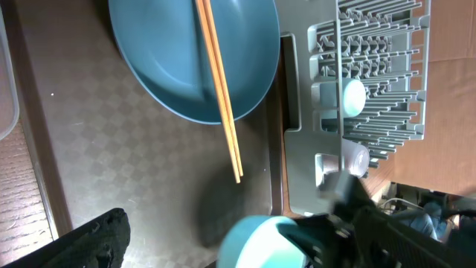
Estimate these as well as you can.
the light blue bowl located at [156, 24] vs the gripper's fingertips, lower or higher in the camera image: higher
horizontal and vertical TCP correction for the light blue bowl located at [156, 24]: left: 87 millimeters / up: 64 millimeters
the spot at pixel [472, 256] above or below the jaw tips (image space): below
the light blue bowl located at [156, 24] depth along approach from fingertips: 206 millimeters
